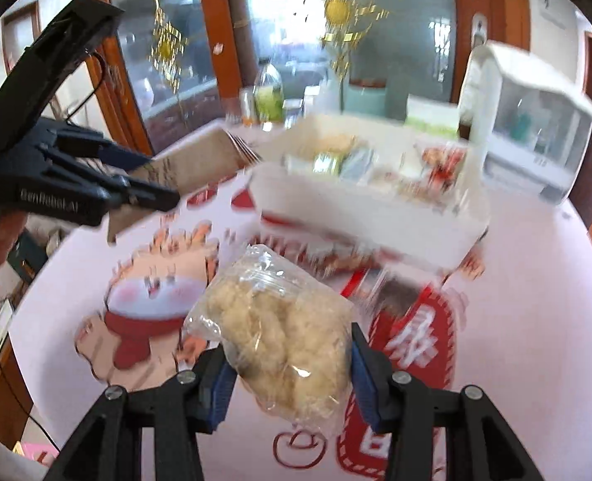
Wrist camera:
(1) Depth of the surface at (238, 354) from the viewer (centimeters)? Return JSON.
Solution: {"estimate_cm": 9.5}
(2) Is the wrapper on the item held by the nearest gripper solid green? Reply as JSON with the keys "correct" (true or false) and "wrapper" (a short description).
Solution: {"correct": false, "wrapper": "clear and see-through"}
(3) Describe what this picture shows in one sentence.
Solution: A black gripper holds a clear-wrapped, pale tan item above a table with a cartoon-printed cover, while another robotic gripper reaches in from the left near an open white bin.
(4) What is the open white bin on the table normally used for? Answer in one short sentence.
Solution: It is normally used for holding and organizing small items.
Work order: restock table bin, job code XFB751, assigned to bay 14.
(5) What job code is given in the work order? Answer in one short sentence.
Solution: The job code is XFB751.
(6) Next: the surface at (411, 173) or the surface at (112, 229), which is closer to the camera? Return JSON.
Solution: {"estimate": "surface at (112, 229)"}
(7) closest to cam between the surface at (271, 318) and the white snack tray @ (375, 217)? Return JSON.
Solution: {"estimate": "surface at (271, 318)"}
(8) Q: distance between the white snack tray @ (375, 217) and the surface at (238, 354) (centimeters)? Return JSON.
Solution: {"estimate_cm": 22.0}
